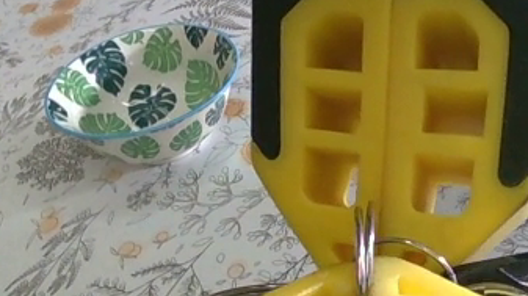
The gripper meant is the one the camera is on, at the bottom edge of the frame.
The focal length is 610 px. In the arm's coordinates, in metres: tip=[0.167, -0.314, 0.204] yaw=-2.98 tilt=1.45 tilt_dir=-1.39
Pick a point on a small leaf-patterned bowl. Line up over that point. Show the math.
Small leaf-patterned bowl: at (146, 94)
Spot straight below the gripper: below the image
Offset right in the image ≈ -0.174 m
Offset up in the image ≈ 0.298 m
Image right, in the arm's axes = (cos(yaw), sin(yaw)) = (cos(-2.98), sin(-2.98)) = (-0.987, -0.161)
Image up, in the arm's axes = (-sin(yaw), cos(yaw)) = (0.161, -0.987)
Move = offset right × image right + offset up × image up = -0.174 × (-0.987, -0.161) + 0.298 × (0.161, -0.987) = (0.220, -0.266) m
Goal = tip + move = (0.167, -0.314) + (0.220, -0.266) = (0.387, -0.580) m
Length of the move = √(0.220² + (-0.266)²) = 0.345 m
Lined up before moving (within 0.02 m)? 0.345 ≥ 0.02, so no
